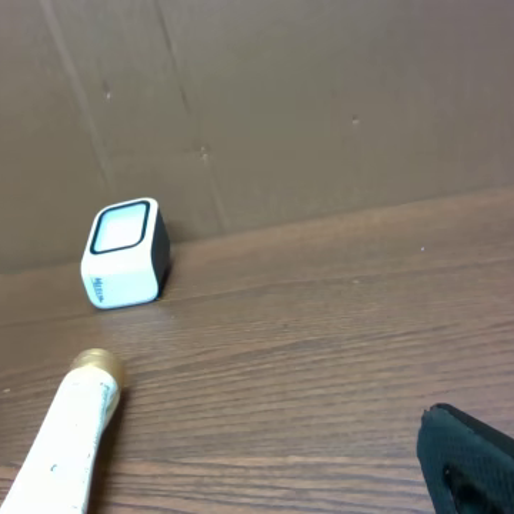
Left/right offset of the tube located at 50,490 with respect to the end effector in centimetres?
Answer:
left by 9.4 cm
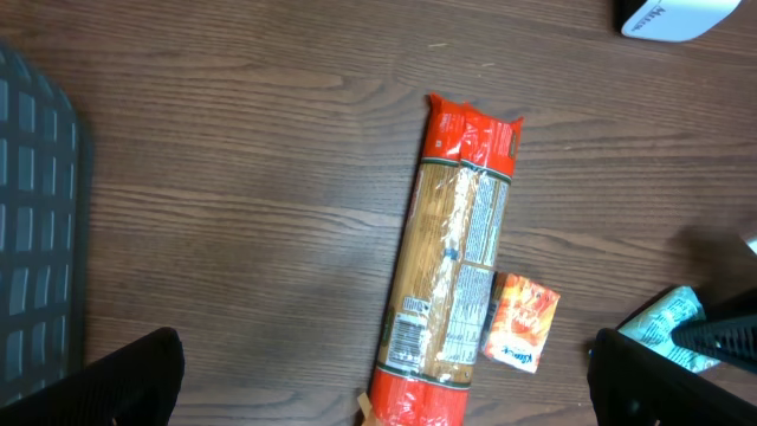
Left/right offset of the small orange packet located at 524,302 with respect to the end effector in centimetres?
Answer:
right by 12.5 cm
